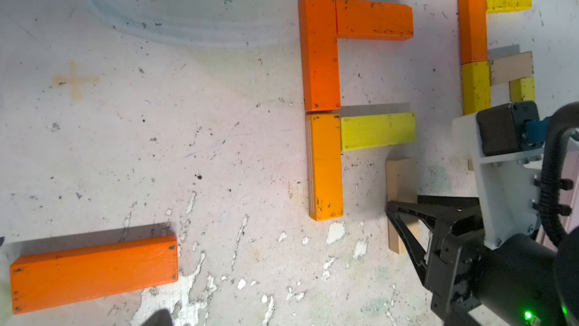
What horizontal-and-vertical displacement aligns the gripper with the orange upright bar @ (320, 52) in m? Use a full sentence. -> Getting the TCP in line with the orange upright bar @ (320, 52) takes 0.010 metres to the right and 0.039 metres up.
Relative to the gripper's current aim, how far over and up or down is the orange top bar @ (374, 19) in m? Use a full sentence. -> To point right at the orange top bar @ (374, 19), I need to shift 0.061 metres to the right and 0.060 metres up.
How far does the hand have to reach forward to get level with the orange upright bar @ (320, 52) in m? Use a full sentence. -> Ignoring sideways offset, the orange upright bar @ (320, 52) is ahead of the fingertips along the tool axis by 0.194 metres.
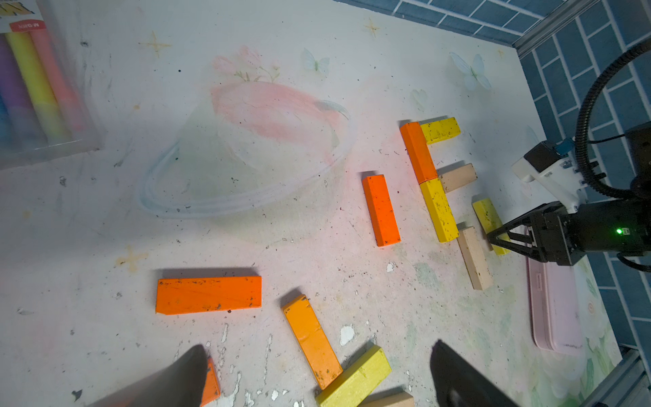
What horizontal-and-vertical displacement aligns the gripper with the top yellow bar @ (440, 130) in m? Use a full sentence. -> Getting the TCP in line with the top yellow bar @ (440, 130) takes 0.200 metres to the right and 0.036 metres up.
Relative to the gripper's current aim, how far over and up or down is the orange bar @ (419, 151) in m? Use a full sentence. -> To point right at the orange bar @ (419, 151), I need to shift 0.152 metres to the right and 0.014 metres up.
How far does the hand have to reach forward to get level with the orange bar @ (419, 151) in m? Use a full sentence. -> Ignoring sideways offset, the orange bar @ (419, 151) is ahead of the fingertips along the tool axis by 0.285 metres.
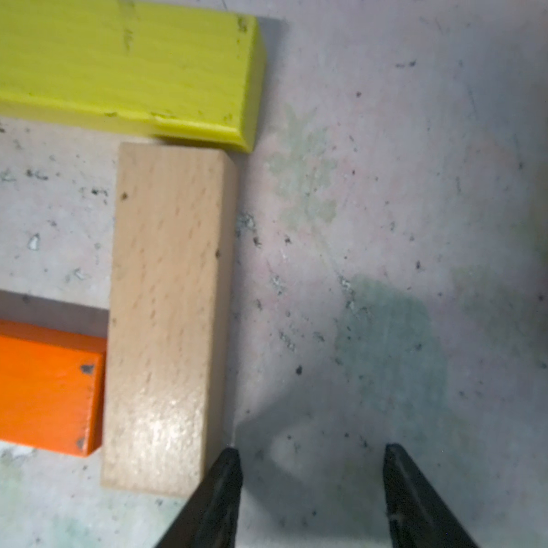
What horizontal-and-vertical displacement aligns the gripper with the tan block @ (166, 308) in m? Use a full sentence. -> Getting the TCP in line with the tan block @ (166, 308) takes 0.039 metres to the left and 0.044 metres up.
How far does the hand have to reach forward to get level with the tan block @ (166, 308) in m? Use a full sentence. -> Ignoring sideways offset, the tan block @ (166, 308) is ahead of the fingertips along the tool axis by 0.010 metres.
